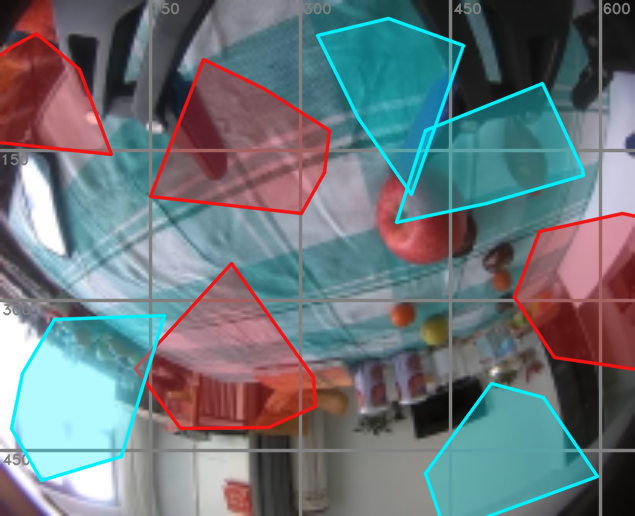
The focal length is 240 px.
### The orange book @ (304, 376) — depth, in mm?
Somewhere near 478 millimeters.

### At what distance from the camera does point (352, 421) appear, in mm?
Maybe 2238 millimeters.

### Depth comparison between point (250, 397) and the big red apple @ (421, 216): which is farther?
The farther one is point (250, 397).

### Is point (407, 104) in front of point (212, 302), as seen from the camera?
Yes.

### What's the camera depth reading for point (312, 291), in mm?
I'd estimate 277 millimeters.

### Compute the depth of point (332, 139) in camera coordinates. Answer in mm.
Somewhere near 152 millimeters.

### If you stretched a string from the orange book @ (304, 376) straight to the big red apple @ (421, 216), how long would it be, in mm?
It comes to 469 millimeters.

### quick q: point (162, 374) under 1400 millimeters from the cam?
Yes.

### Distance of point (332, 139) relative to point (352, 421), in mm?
Around 3007 millimeters, point to point.

